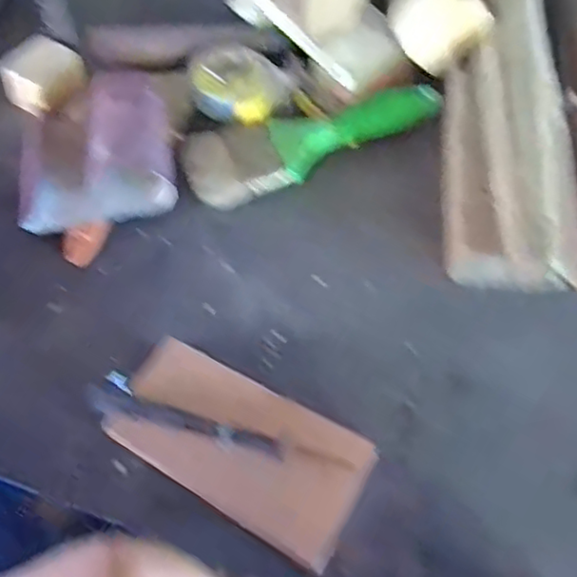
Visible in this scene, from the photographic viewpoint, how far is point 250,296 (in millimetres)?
418

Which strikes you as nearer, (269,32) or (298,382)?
(298,382)

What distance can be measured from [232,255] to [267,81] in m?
0.155

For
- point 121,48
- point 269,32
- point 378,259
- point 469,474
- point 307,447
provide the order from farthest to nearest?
1. point 269,32
2. point 121,48
3. point 378,259
4. point 469,474
5. point 307,447

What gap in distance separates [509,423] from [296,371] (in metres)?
0.124

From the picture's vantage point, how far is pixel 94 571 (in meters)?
0.189

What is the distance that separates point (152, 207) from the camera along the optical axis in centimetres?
43.2

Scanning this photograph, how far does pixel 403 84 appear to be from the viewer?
1.635 ft

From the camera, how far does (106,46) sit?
483 mm

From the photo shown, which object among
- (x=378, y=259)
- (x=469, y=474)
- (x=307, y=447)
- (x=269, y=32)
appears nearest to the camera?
(x=307, y=447)

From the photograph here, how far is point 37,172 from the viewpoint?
1.376 ft

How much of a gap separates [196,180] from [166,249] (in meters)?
0.058

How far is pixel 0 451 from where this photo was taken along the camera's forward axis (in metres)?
0.352

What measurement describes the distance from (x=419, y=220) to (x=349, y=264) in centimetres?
6.5

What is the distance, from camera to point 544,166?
402 mm

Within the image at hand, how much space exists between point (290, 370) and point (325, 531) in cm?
10.2

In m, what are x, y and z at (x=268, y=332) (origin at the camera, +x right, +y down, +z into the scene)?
(-0.014, 0.028, 0.407)

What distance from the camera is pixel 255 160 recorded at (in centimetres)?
46.2

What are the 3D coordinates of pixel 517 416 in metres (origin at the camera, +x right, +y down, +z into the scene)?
(0.129, 0.074, 0.388)

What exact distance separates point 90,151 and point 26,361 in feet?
0.494

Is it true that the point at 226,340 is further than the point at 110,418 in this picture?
Yes

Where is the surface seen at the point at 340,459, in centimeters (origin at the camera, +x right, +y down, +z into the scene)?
(2.5, 8.7, 33.1)

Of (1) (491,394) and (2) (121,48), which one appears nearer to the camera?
(1) (491,394)
